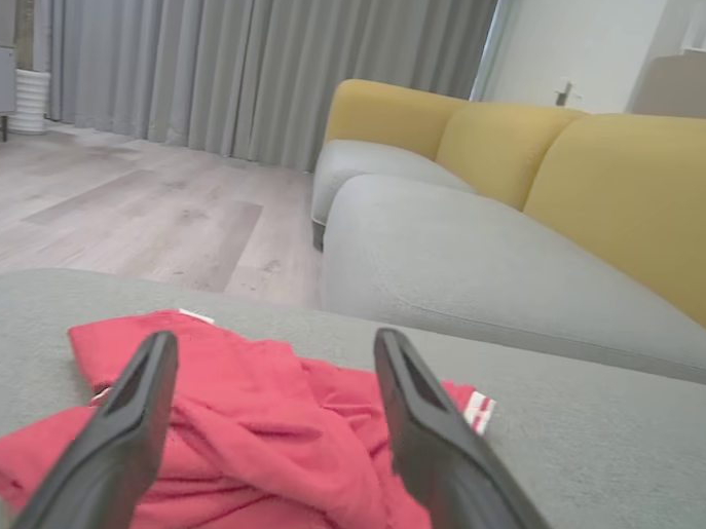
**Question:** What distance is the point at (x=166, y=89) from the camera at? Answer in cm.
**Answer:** 345.4

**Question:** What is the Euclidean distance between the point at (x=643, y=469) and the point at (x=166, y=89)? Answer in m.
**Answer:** 3.715

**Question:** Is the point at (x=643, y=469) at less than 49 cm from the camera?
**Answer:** Yes

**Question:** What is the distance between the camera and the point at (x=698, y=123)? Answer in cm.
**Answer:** 117.0

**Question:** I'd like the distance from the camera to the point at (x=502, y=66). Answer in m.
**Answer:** 3.161

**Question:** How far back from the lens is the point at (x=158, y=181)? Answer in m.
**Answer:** 2.393

